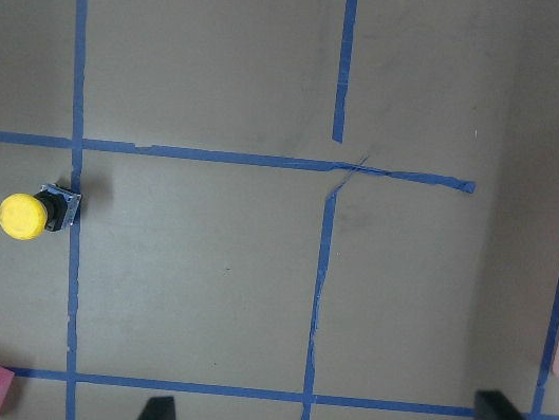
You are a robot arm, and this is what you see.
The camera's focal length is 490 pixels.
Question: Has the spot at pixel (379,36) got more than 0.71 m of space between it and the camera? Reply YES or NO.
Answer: NO.

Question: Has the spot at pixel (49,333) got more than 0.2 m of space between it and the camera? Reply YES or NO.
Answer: YES.

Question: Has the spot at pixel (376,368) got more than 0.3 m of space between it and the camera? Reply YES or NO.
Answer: YES.

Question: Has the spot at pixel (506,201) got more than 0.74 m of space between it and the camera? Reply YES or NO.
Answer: NO.

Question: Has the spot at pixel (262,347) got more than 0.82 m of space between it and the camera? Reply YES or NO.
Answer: NO.

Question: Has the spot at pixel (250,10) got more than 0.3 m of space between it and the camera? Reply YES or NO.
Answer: YES.

